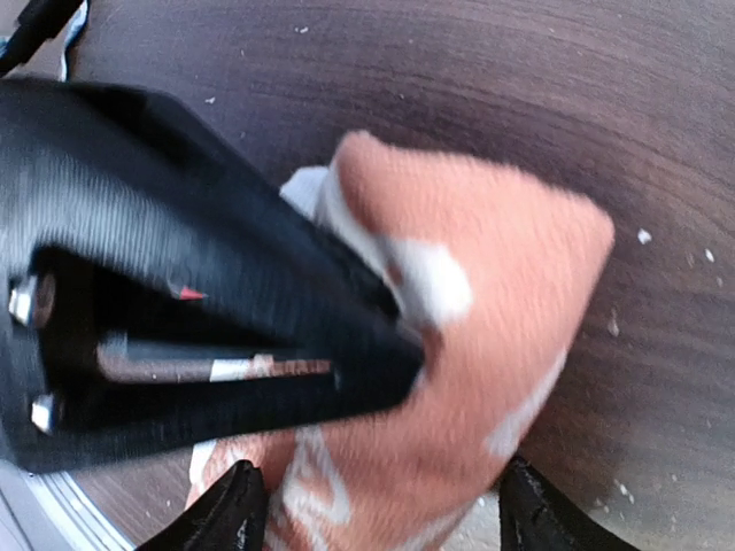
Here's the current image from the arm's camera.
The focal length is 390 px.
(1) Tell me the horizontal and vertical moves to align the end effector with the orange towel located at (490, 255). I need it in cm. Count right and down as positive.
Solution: [+2, -6]
